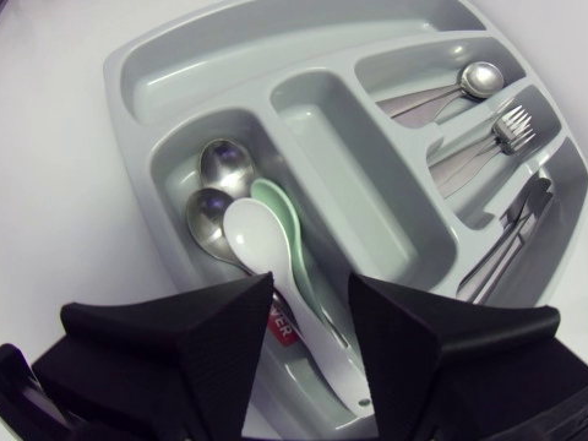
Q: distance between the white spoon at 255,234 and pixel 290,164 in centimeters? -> Approximately 3.7 cm.
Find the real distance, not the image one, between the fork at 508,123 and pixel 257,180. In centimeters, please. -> Approximately 24.8 cm.
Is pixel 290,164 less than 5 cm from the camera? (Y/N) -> N.
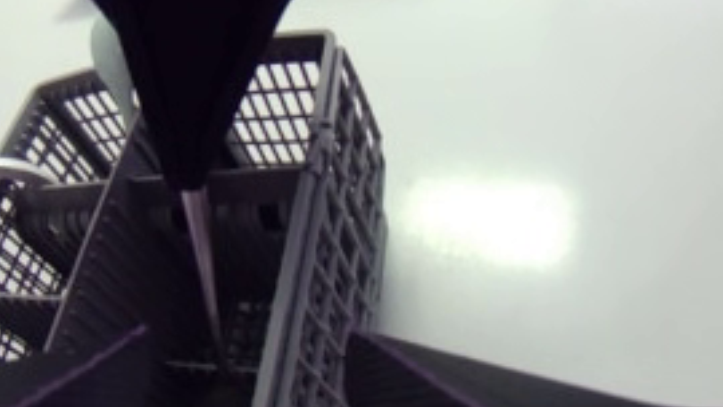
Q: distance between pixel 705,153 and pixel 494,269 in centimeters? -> Approximately 13.5 cm.
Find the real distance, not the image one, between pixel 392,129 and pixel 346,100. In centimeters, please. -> Approximately 12.7 cm.
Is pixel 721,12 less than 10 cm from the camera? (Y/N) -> N.
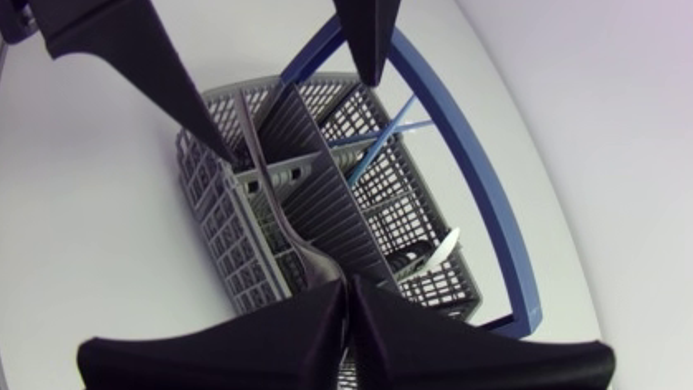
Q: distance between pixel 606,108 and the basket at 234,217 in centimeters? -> Approximately 71.2 cm.
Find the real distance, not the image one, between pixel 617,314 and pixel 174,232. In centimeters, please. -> Approximately 80.3 cm.
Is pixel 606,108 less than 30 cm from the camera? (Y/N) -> N.
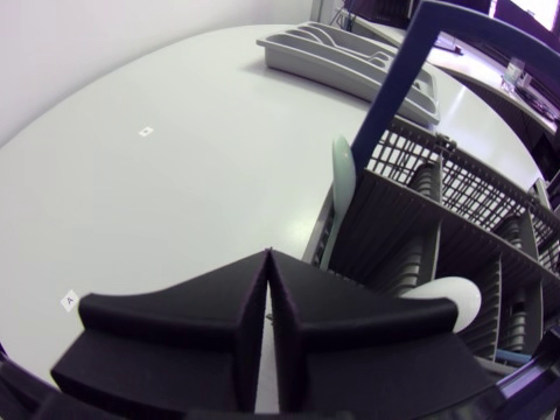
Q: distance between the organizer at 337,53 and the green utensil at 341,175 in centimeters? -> Approximately 42.7 cm.
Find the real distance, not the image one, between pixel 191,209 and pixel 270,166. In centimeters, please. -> Approximately 10.1 cm.
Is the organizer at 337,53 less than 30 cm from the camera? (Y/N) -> N.
